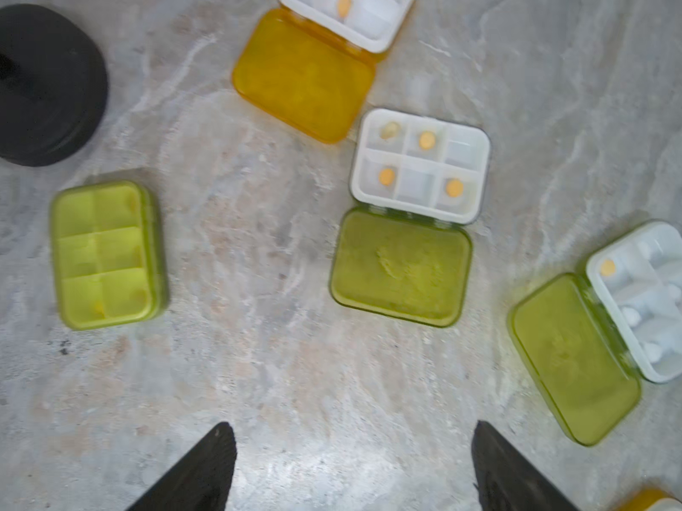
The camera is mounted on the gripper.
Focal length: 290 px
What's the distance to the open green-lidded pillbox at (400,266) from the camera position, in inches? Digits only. 8.7
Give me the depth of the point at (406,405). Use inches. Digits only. 8.3
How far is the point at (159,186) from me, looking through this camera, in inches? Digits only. 9.4
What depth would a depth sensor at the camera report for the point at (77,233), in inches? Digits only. 8.6
